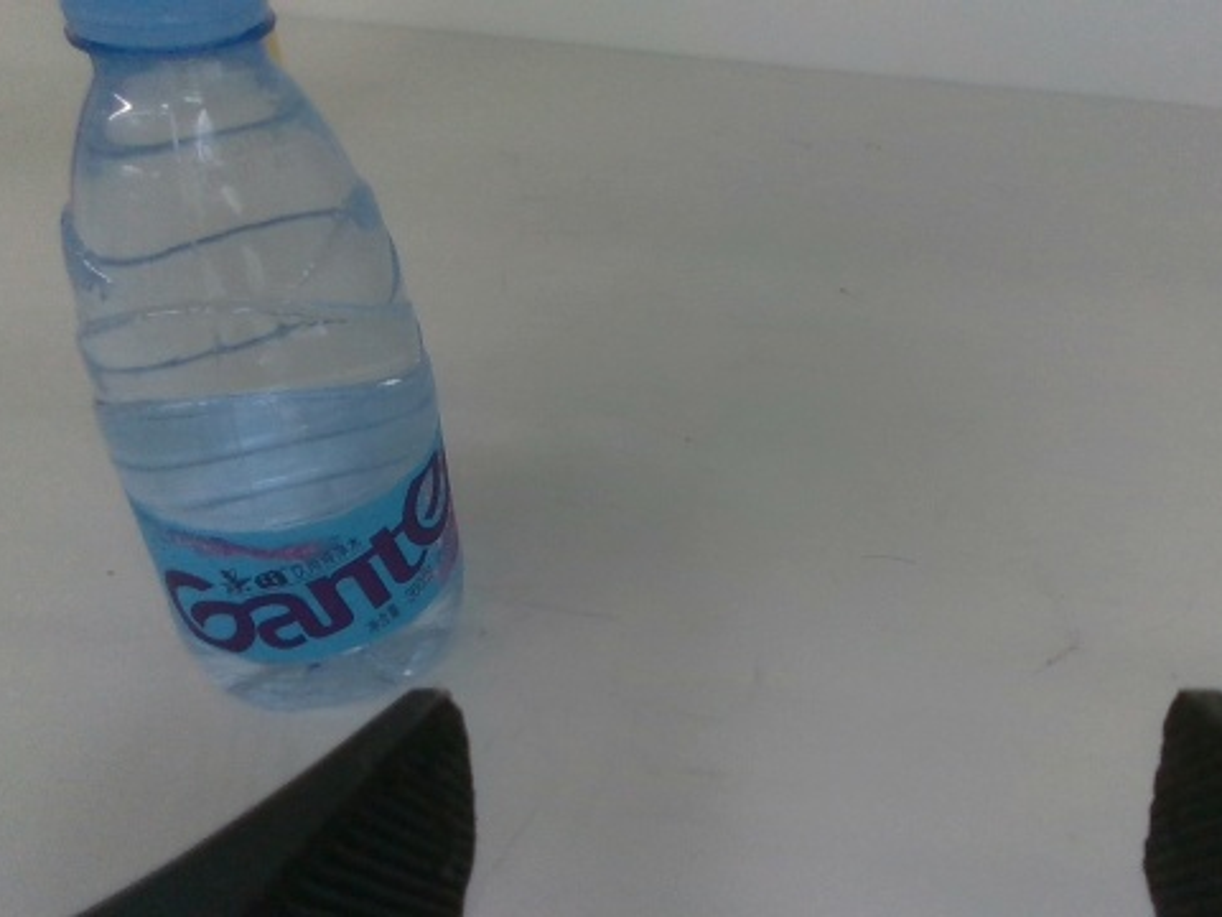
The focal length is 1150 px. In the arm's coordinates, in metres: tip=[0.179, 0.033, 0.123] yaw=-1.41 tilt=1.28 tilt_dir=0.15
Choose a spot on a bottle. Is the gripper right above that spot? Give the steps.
Bottle: pixel (253, 347)
Spot straight below the gripper: below the image
Gap right in the image ≈ -0.098 m
Gap up in the image ≈ 0.101 m
Image right, in the arm's axes = (cos(yaw), sin(yaw)) = (cos(-1.41), sin(-1.41)) = (0.160, -0.987)
Image up, in the arm's axes = (-sin(yaw), cos(yaw)) = (0.987, 0.160)
Move = gap right * image right + gap up * image up = -0.098 * (0.160, -0.987) + 0.101 * (0.987, 0.160) = (0.084, 0.113) m
Target = tip + move = (0.179, 0.033) + (0.084, 0.113) = (0.263, 0.146) m
Distance to move = sqrt(0.084^2 + 0.113^2) = 0.141 m
Lined up (within 0.02 m)? 0.141 >= 0.02, so no
